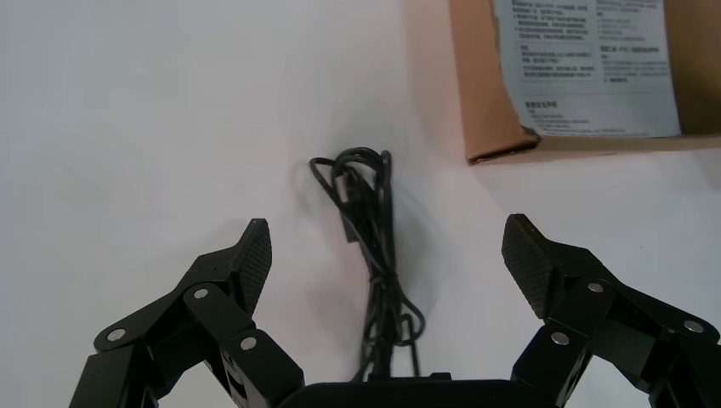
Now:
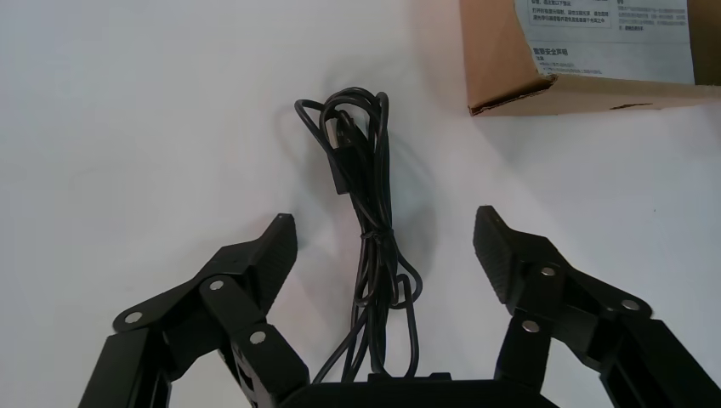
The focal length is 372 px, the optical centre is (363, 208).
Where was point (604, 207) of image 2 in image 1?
[598, 246]
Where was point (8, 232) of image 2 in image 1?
[55, 279]
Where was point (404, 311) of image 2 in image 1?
[408, 347]
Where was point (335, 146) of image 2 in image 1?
[344, 200]
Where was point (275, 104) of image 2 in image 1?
[287, 162]
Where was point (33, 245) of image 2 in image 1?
[76, 290]
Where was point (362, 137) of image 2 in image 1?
[369, 189]
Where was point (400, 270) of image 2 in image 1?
[404, 310]
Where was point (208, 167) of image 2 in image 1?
[230, 217]
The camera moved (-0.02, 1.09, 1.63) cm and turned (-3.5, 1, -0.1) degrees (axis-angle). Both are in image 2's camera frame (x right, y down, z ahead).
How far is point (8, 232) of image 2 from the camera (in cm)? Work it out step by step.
Same point in image 1: (55, 279)
Lens distortion: small
With the camera's turn undone = (55, 279) rotated by (3.5, -1, 0.1) degrees = (47, 256)
Parallax in x = 47 - 8 = 39 px
Pixels from centre = 47 - 363 = -316 px
Depth = (focal length * move right - pixels from centre * move ahead) / parallax = (372 * (-0.02) - (-316) * 1.63) / 39 = (-7.44 - (-515.08)) / 39 = 507.64 / 39 = 13.0 cm
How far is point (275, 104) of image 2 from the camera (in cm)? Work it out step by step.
Same point in image 1: (287, 162)
Lens distortion: small
With the camera's turn undone = (287, 162) rotated by (3.5, -1, 0.1) degrees = (280, 138)
Parallax in y = 138 - 104 = 34 px
Pixels from centre = 138 - 208 = -70 px
Depth = (focal length * move down - pixels from centre * move ahead) / parallax = (372 * 1.09 - (-70) * 1.63) / 34 = (405.48 - (-114.1)) / 34 = 519.58 / 34 = 15.3 cm
